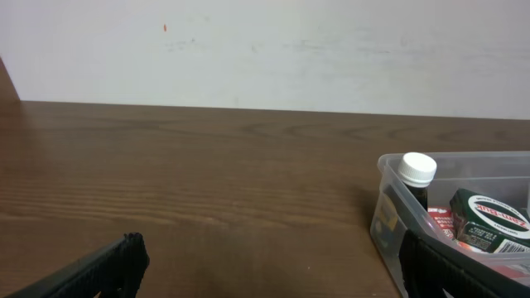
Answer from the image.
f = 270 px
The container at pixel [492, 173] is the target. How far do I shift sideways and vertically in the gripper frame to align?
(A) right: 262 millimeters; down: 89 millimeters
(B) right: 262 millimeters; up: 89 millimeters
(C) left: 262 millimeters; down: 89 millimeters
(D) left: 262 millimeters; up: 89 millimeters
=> A
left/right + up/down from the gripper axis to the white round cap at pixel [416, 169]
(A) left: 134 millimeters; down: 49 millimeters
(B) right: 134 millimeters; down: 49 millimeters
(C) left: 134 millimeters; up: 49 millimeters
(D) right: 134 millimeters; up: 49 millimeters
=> B
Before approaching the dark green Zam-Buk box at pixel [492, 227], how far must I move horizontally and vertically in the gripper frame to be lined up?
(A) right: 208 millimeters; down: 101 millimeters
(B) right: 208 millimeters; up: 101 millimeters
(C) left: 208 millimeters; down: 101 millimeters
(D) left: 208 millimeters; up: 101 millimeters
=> A
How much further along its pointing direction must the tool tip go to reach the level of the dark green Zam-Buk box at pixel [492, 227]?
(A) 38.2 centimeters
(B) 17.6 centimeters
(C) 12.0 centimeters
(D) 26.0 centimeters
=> C
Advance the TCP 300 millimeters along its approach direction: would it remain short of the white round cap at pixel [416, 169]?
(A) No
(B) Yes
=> A
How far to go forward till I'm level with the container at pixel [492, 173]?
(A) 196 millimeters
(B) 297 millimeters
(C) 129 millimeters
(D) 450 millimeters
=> A
